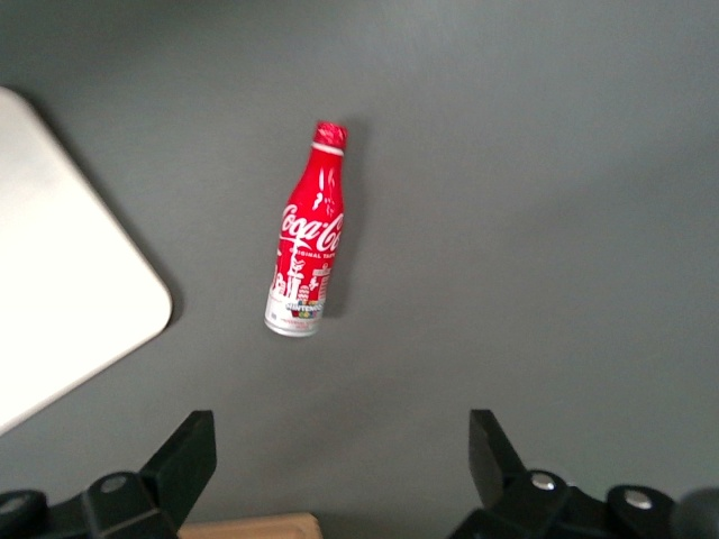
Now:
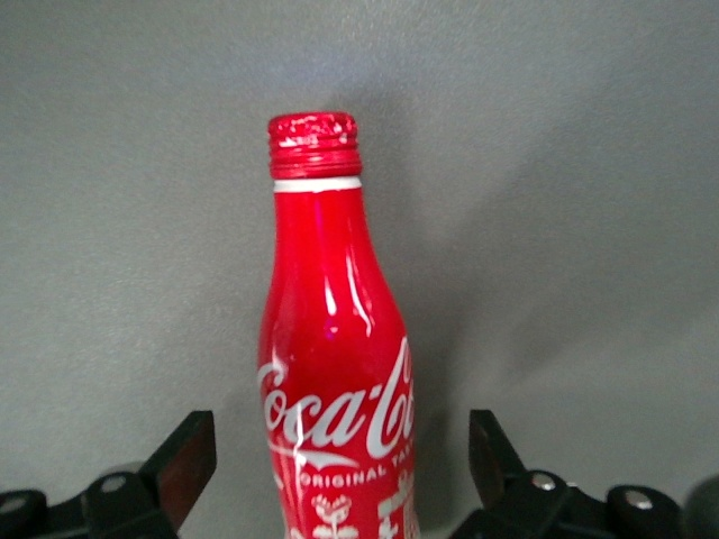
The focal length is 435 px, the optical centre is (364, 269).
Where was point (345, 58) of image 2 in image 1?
[354, 105]
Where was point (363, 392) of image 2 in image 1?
[321, 223]
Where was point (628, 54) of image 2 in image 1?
[460, 138]
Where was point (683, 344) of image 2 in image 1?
[456, 263]
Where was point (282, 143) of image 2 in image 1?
[319, 129]
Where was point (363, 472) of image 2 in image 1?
[312, 253]
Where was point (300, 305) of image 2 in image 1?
[309, 187]
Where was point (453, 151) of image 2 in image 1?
[384, 153]
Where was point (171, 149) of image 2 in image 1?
[276, 117]
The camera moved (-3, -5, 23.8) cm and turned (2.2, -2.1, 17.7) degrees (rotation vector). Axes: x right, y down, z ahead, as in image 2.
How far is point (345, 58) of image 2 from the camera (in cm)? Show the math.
Same point in image 1: (354, 105)
Lens distortion: small
With the camera's turn undone = (354, 105) rotated by (-2.2, 2.1, -17.7) degrees = (324, 132)
Parallax in y = 132 − 58 = 74 px
Pixels from centre = 132 − 269 = -137 px
Depth = (focal length × move down − pixels from centre × move ahead) ÷ parallax = (435 × (-5) − (-137) × 23.8) ÷ 74 = (-2175 − (-3260.6)) ÷ 74 = 1085.6 ÷ 74 = 14.7 cm
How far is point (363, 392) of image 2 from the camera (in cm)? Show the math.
Same point in image 1: (321, 223)
Lens distortion: small
With the camera's turn undone = (321, 223) rotated by (-2.2, 2.1, -17.7) degrees = (328, 252)
Parallax in y = 252 − 392 = -140 px
Pixels from centre = 252 − 269 = -17 px
Depth = (focal length × move down − pixels from centre × move ahead) ÷ parallax = (435 × (-5) − (-17) × 23.8) ÷ (-140) = (-2175 − (-404.6)) ÷ (-140) = -1770.4 ÷ (-140) = 12.6 cm
